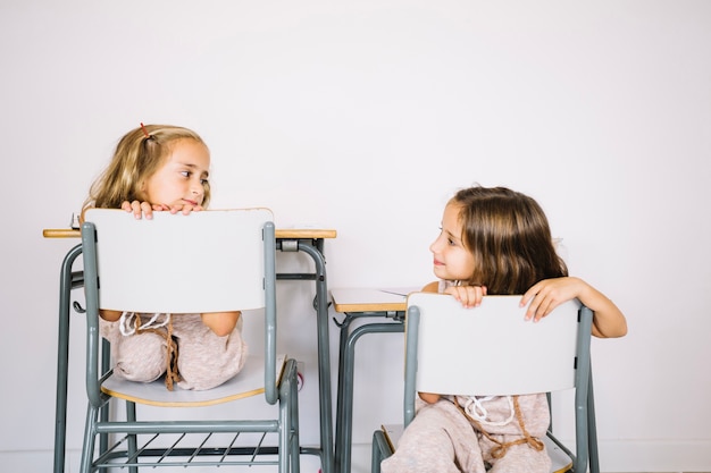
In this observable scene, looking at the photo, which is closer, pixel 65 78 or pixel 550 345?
pixel 550 345

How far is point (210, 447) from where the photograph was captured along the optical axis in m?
1.96

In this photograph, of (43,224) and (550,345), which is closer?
(550,345)

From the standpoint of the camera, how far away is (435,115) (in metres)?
2.01

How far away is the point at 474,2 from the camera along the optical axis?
2.03 m

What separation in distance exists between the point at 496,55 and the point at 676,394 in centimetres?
150

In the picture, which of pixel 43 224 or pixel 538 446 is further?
pixel 43 224

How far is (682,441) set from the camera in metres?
2.13

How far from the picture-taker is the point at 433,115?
201cm

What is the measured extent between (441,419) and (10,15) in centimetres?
197

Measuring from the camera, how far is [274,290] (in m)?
1.07

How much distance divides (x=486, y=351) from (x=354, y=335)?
2.28 ft

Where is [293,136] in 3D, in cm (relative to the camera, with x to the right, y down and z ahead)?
(-22, -36, 196)

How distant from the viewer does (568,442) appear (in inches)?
83.2

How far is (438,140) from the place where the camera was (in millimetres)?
2012

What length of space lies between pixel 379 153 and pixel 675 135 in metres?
1.14

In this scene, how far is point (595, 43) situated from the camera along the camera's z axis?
6.76 ft

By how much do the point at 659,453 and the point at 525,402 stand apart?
149 centimetres

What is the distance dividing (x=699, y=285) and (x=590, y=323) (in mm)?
1527

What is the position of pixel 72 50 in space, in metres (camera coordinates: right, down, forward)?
(-0.99, -0.65, 1.90)

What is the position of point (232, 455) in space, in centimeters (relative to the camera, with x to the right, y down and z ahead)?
(-43, 76, 188)
